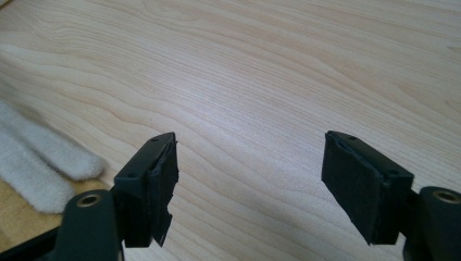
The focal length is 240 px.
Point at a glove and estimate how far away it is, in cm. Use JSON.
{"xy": [37, 153], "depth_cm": 16.3}
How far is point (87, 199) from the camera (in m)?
0.07
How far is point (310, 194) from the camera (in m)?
0.15
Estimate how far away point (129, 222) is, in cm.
6.8
